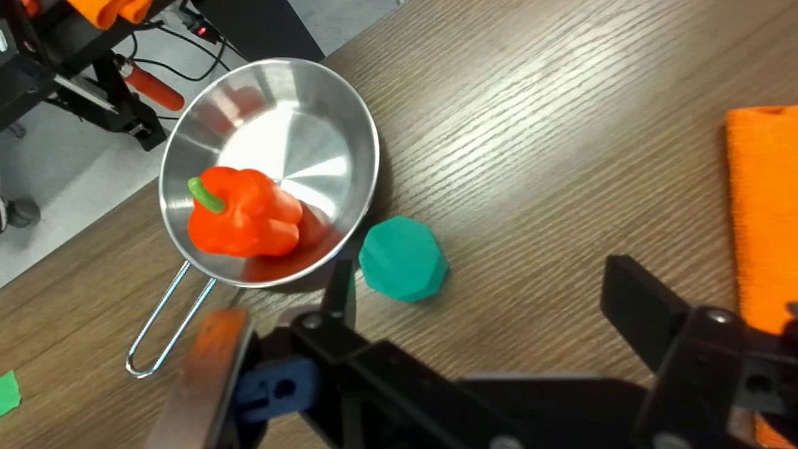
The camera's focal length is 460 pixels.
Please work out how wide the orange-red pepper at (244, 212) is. about 5.9cm
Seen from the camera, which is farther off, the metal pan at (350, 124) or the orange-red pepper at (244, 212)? the metal pan
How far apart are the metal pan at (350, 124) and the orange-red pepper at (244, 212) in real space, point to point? about 8.6cm
